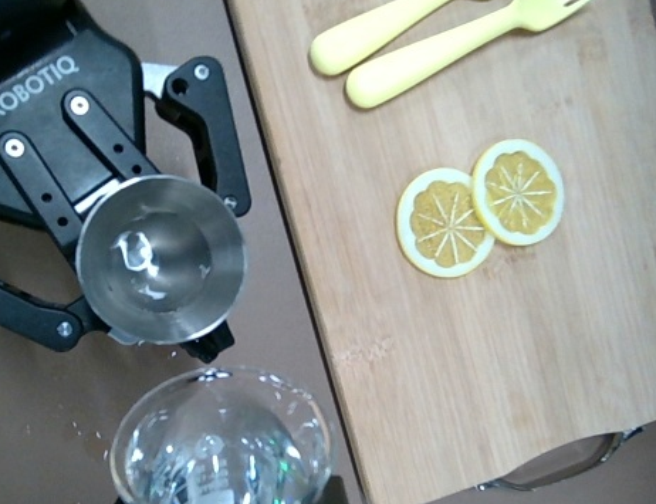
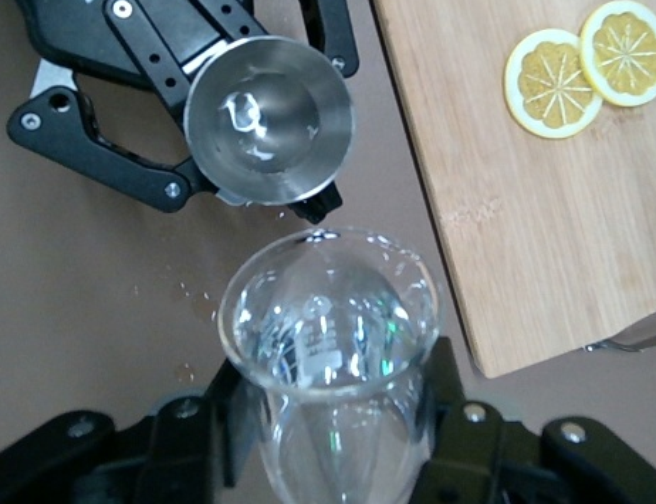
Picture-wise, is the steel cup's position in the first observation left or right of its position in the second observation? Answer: Left
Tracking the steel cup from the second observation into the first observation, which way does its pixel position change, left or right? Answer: Left
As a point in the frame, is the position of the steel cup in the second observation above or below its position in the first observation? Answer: Above
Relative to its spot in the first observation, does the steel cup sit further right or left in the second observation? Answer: Right
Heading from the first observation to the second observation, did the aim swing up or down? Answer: Down
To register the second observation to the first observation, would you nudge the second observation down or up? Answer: Down
